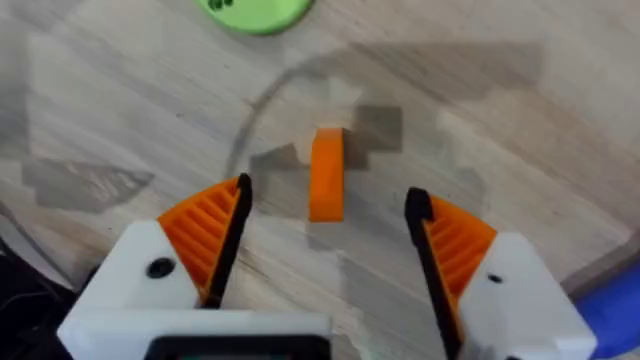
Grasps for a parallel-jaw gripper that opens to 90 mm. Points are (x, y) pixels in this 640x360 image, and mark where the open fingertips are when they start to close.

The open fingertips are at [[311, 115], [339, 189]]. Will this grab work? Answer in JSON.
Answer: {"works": false, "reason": "finger_hits_object"}

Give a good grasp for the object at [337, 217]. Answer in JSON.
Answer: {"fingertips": [[294, 172], [360, 172]]}

